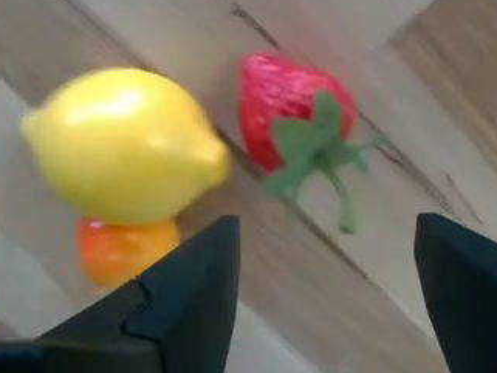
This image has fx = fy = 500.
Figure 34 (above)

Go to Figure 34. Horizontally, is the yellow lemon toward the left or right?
left
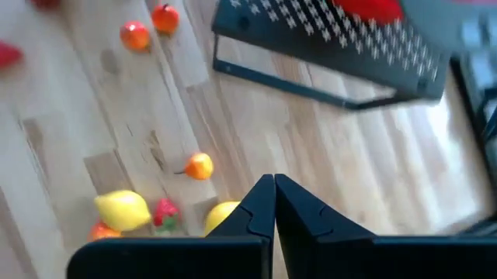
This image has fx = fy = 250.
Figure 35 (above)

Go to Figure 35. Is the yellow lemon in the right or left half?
left
